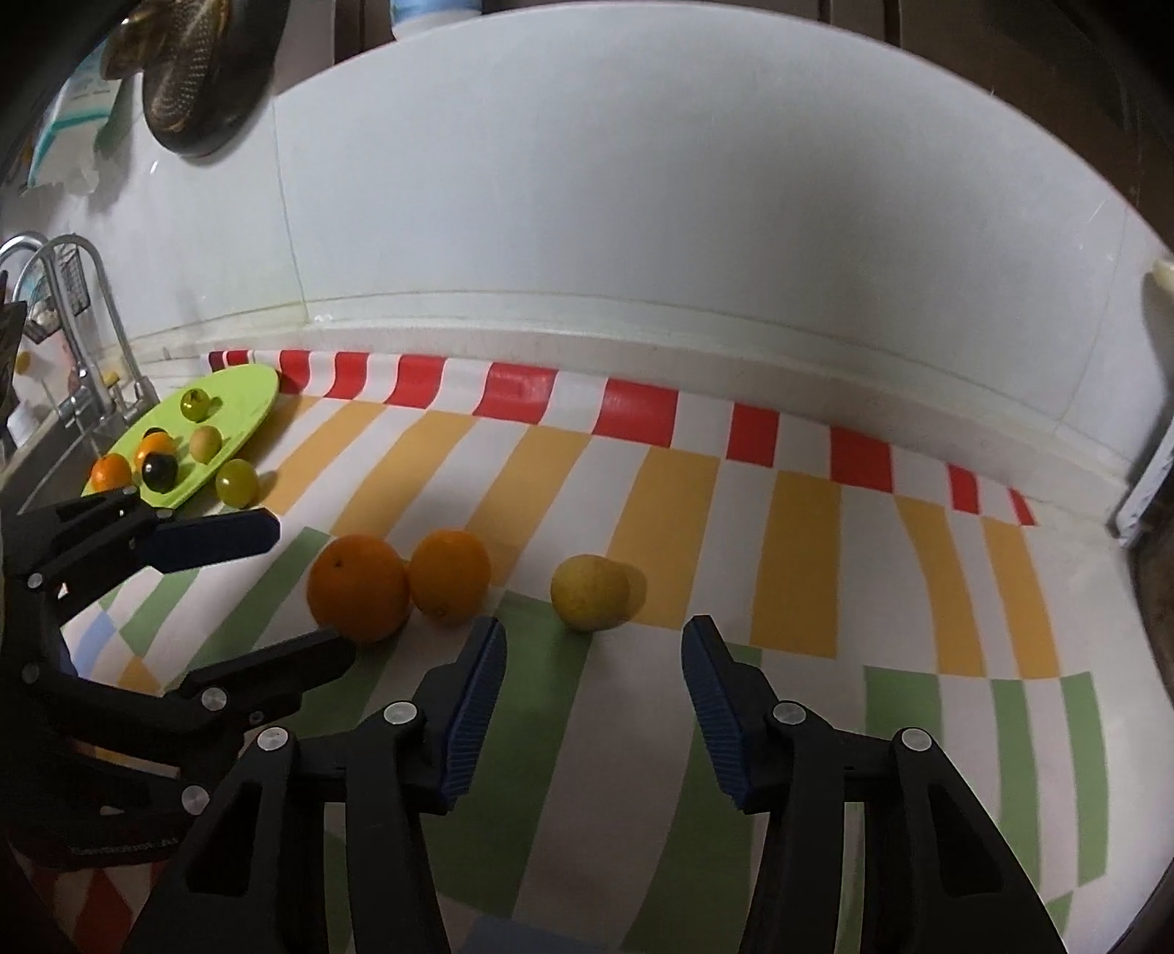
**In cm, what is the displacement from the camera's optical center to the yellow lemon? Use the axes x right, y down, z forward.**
-0.2, 3.0, 15.3

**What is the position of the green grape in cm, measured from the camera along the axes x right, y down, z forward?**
-20.1, -1.3, 19.6

